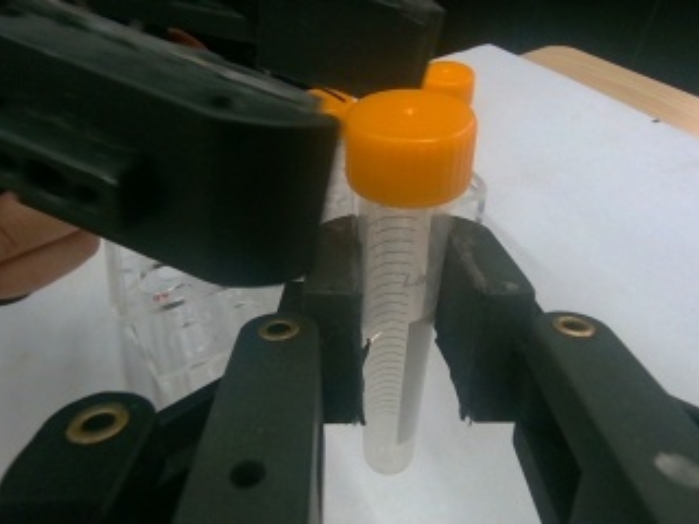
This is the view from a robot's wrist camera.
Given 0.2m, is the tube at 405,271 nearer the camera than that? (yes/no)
Yes.

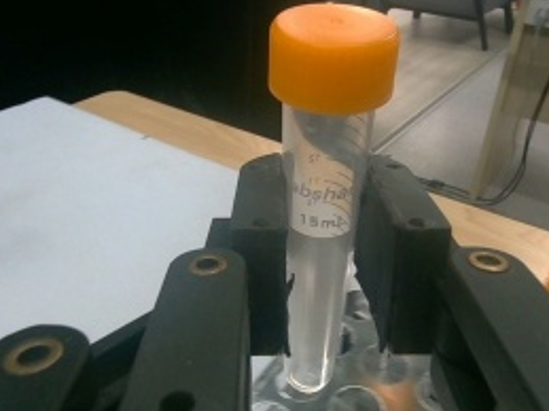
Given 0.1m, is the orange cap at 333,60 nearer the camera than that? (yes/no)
Yes.

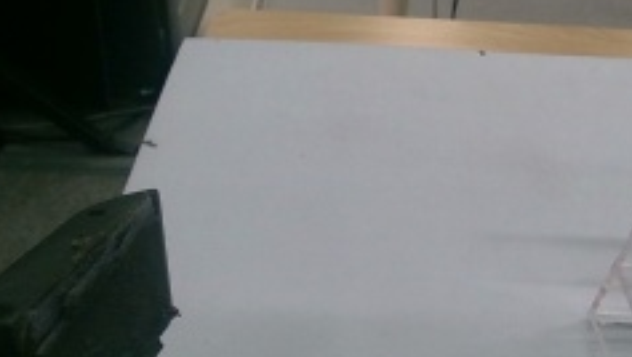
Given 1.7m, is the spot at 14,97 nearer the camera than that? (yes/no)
Yes.

